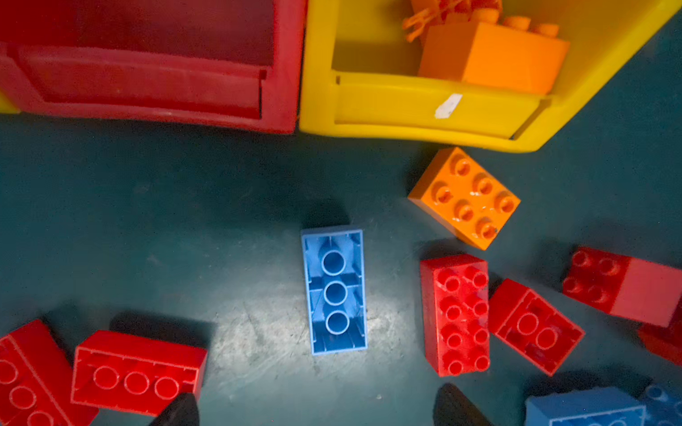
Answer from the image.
Prompt: I want to know how far the blue brick at (x=335, y=292) is from the long red brick at (x=456, y=314). Answer in inches. Roughly is fine. Spell it out.
Response: three inches

Prompt: How far is the red bin at (x=147, y=89) to the orange brick at (x=463, y=196)? Answer in inches. Roughly is fine. Spell it out.
Response: six inches

Prompt: For this image, determine the depth of the long red brick at (x=456, y=314). Answer in inches. Roughly is fine. Spell it out.
Response: seven inches

Prompt: Which of these two is further from the camera: the orange brick at (x=463, y=196), the red bin at (x=147, y=89)?
Response: the orange brick

Prompt: Can you tell how far the square red brick at (x=535, y=326) is from the camera? Answer in inches. Roughly is fine. Spell it out.
Response: seven inches

Prompt: Can you tell how far the spot at pixel (x=599, y=159) is from the camera? Answer in inches. Roughly is fine. Spell it out.
Response: eight inches

